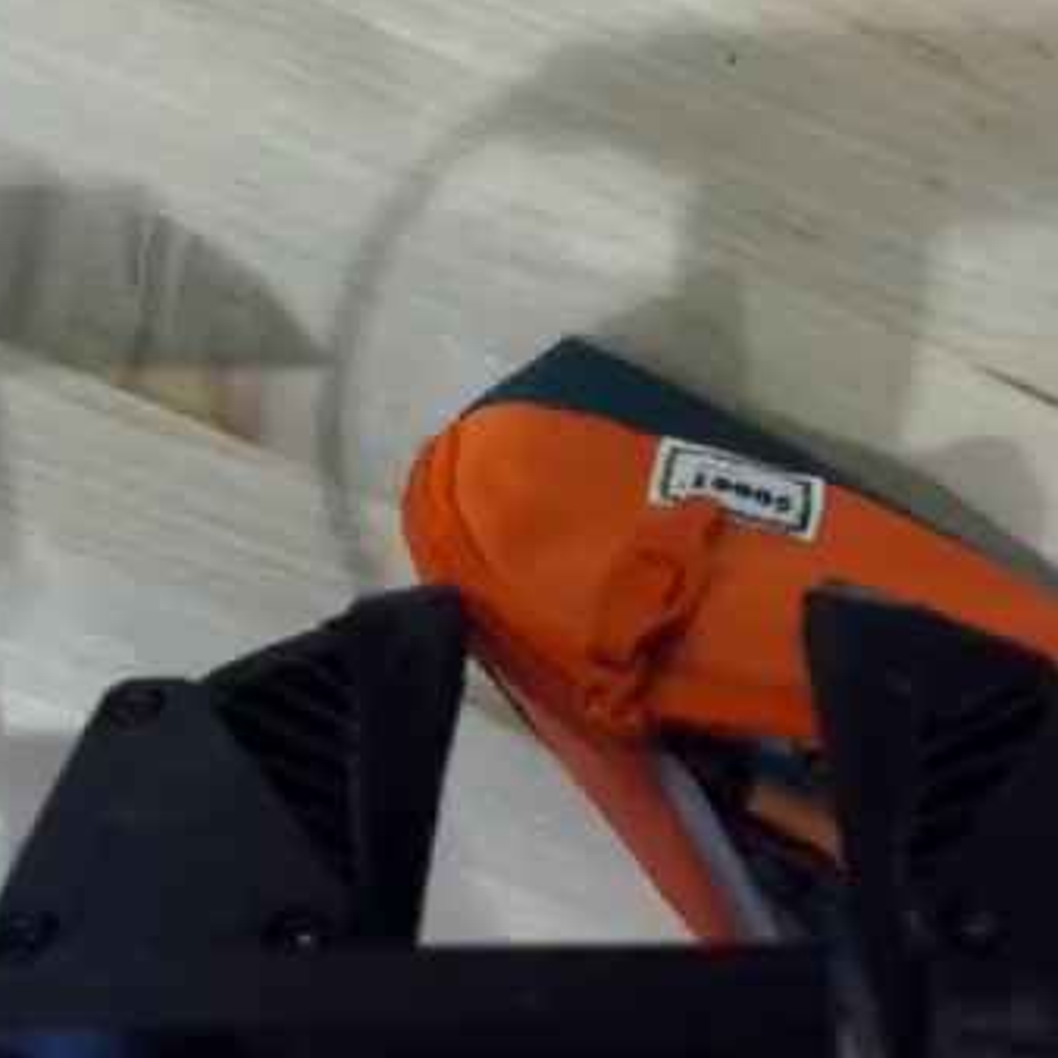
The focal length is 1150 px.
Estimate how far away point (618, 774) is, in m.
0.220
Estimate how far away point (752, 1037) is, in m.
0.109
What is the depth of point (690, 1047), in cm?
10.8
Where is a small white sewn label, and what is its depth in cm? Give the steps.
Location: (774, 499)
Edges: (652, 468), (823, 508)
Size in pixels = sqrt((823 - 652)**2 + (508 - 468)**2) = 176 px
Actual size ~ 3.7 cm
Distance from the camera = focal length * actual size / size in pixels = 1150 * 3.7 / 176 = 24.2 cm
